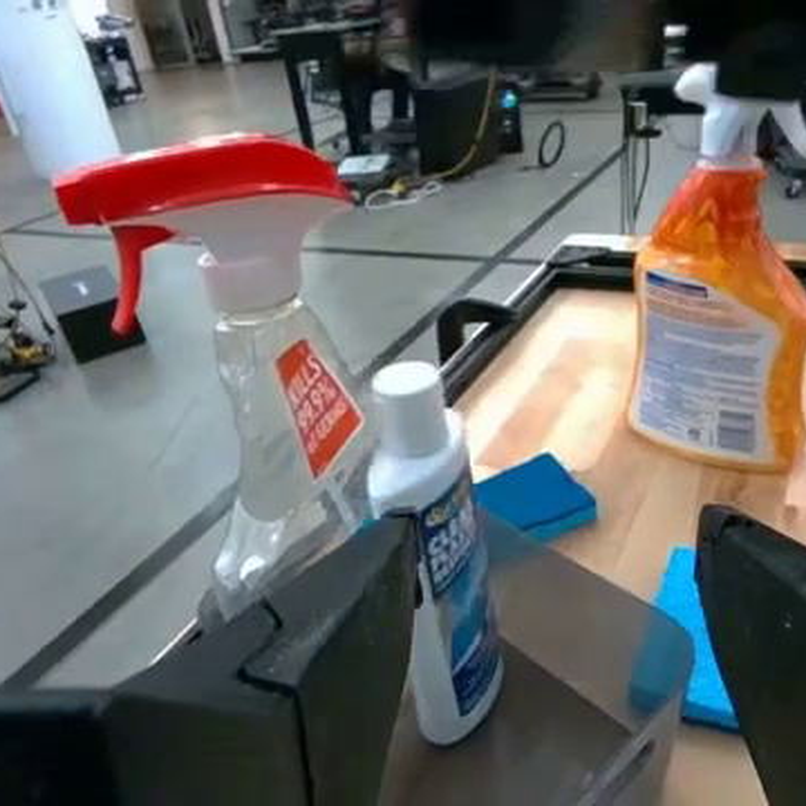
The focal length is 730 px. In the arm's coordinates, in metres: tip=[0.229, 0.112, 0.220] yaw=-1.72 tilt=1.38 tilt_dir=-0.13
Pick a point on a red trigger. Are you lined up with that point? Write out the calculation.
Red trigger: at (133, 265)
Spot straight below the gripper: below the picture
Offset right in the picture ≈ -0.135 m
Offset up in the picture ≈ 0.154 m
Picture right, in the arm's axes = (cos(yaw), sin(yaw)) = (cos(-1.72), sin(-1.72)) = (-0.149, -0.989)
Picture up, in the arm's axes = (-sin(yaw), cos(yaw)) = (0.989, -0.149)
Move = offset right * picture right + offset up * picture up = -0.135 * (-0.149, -0.989) + 0.154 * (0.989, -0.149) = (0.172, 0.111) m
Goal = tip + move = (0.229, 0.112) + (0.172, 0.111) = (0.401, 0.223) m
Distance to move = sqrt(0.172^2 + 0.111^2) = 0.205 m
Lined up (within 0.02 m)? 0.205 >= 0.02, so no
